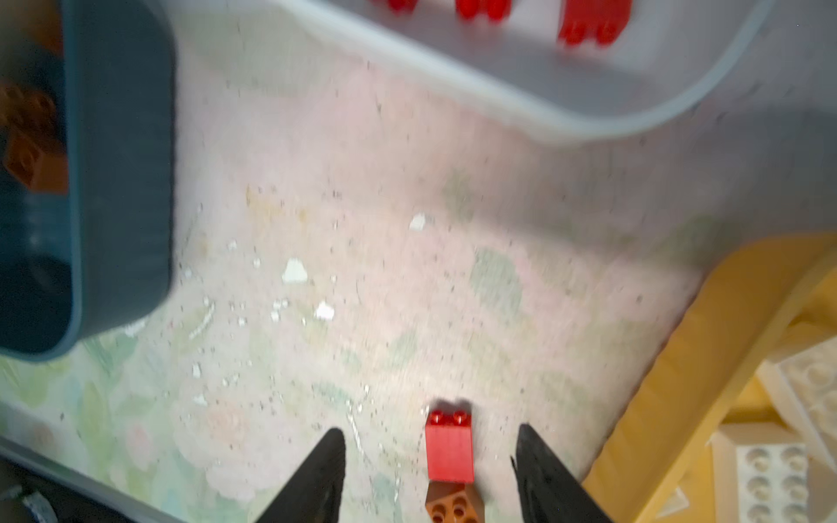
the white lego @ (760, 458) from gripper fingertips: 20.0 centimetres.
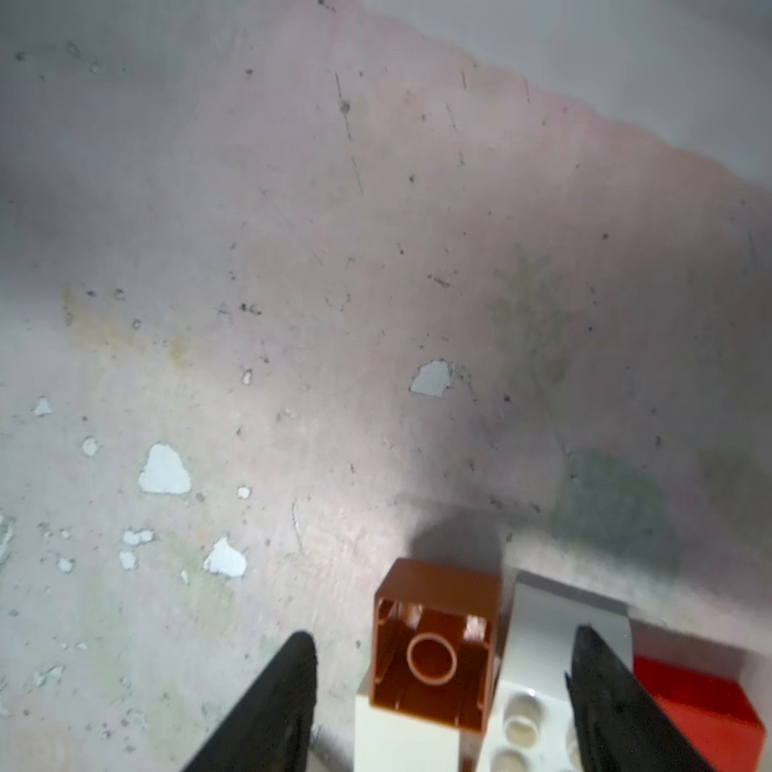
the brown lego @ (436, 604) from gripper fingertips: 1.5 centimetres.
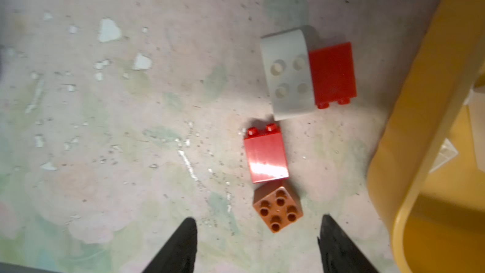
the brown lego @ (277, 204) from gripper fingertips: 7.8 centimetres.
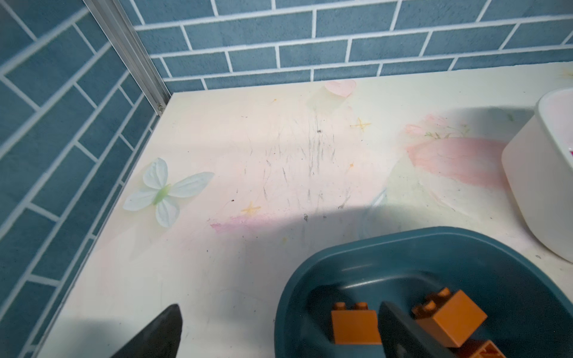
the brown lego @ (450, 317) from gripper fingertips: 13.1 centimetres.
